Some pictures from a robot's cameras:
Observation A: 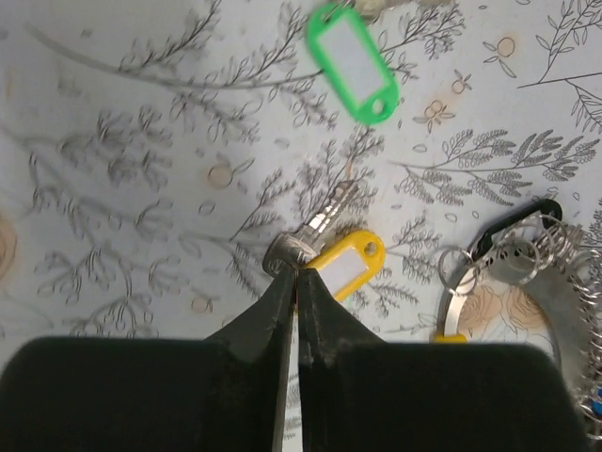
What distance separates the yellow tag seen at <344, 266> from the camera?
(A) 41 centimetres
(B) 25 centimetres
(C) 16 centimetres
(C)
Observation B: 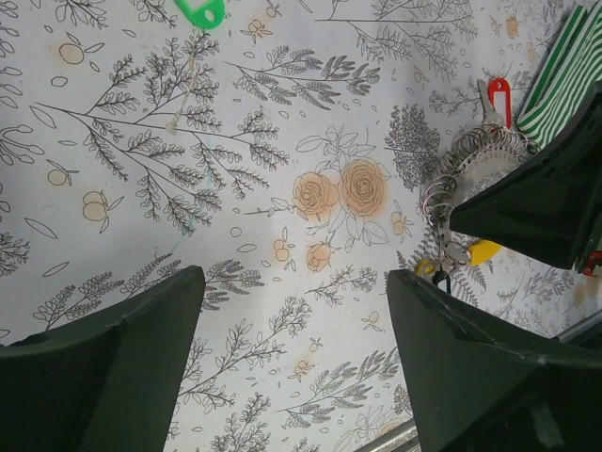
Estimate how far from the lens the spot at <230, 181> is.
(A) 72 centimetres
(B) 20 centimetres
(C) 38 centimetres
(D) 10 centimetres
(B)
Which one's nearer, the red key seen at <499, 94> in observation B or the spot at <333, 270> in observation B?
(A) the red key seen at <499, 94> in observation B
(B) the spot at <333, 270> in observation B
(B)
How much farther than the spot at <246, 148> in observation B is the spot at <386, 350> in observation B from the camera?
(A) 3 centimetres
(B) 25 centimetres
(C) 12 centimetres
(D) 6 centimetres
(D)
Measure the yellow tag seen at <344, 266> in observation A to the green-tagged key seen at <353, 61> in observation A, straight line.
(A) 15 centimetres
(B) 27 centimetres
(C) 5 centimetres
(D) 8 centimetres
(D)
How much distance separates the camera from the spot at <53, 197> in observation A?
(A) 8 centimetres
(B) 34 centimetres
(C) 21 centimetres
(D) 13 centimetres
(D)
